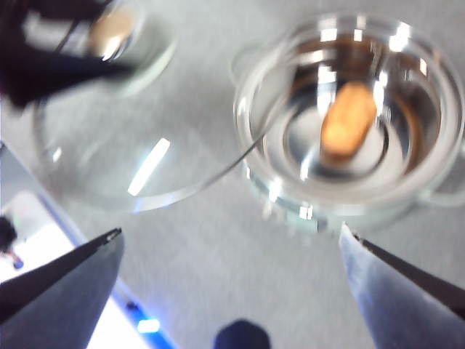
- The potato at (349, 121), left or right of the fingertips, and how much in cm?
- Something like 13.1 centimetres right.
- Compute the distance along the gripper's forward axis from the finger tips to the potato at (349, 121). Answer in cm.
- Around 26.4 centimetres to go.
